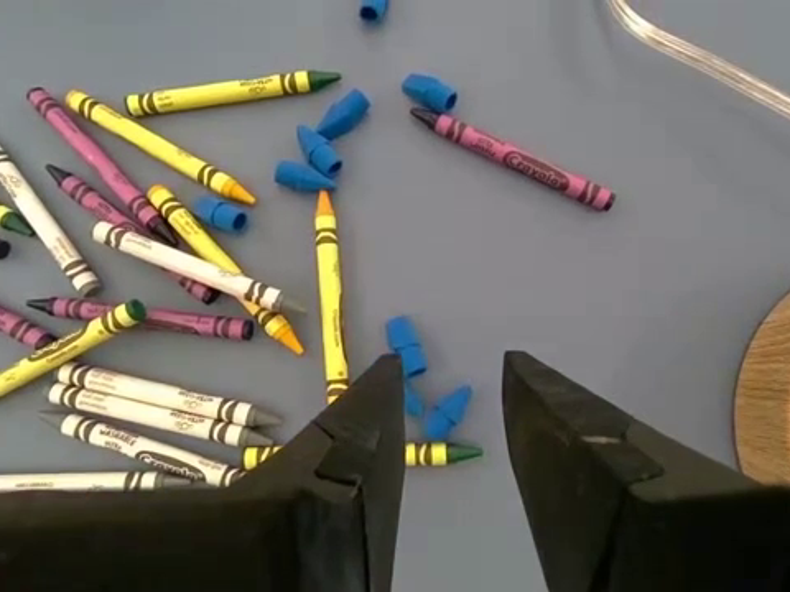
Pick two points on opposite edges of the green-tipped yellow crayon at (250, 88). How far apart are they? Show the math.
Real size ≈ 9.0 cm
Opposite edges: (127, 106), (339, 76)
Apparent size = sqrt((339 - 127)^2 + (106 - 76)^2) = 214 px
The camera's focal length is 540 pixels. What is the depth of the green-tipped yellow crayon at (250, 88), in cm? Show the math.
Distance from the camera = focal length * real size / apparent size = 540 * 9.0 / 214 = 22.7 cm
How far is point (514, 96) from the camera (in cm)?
23.0
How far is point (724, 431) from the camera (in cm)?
20.8
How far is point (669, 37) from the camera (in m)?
0.23
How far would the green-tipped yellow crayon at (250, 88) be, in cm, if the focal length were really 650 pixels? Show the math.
Distance from the camera = focal length * real size / apparent size = 650 * 9.0 / 214 = 27.3 cm
